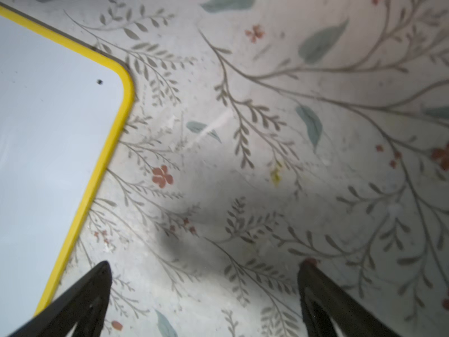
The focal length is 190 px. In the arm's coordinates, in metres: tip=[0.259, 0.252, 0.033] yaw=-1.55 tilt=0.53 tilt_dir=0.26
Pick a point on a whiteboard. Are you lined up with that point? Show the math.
Whiteboard: at (31, 110)
Spot straight below the gripper: (213, 253)
Gap right in the picture ≈ -0.132 m
Gap up in the picture ≈ 0.089 m
Picture right, in the arm's axes = (cos(yaw), sin(yaw)) = (cos(-1.55), sin(-1.55)) = (0.021, -1.000)
Picture up, in the arm's axes = (-sin(yaw), cos(yaw)) = (1.000, 0.021)
Move = gap right × picture right + gap up × picture up = -0.132 × (0.021, -1.000) + 0.089 × (1.000, 0.021) = (0.086, 0.134) m
Goal = tip + move = (0.259, 0.252) + (0.086, 0.134) = (0.345, 0.386) m
Distance to move = √(0.086² + 0.134²) = 0.159 m
Lined up (within 0.02 m)? 0.159 ≥ 0.02, so no
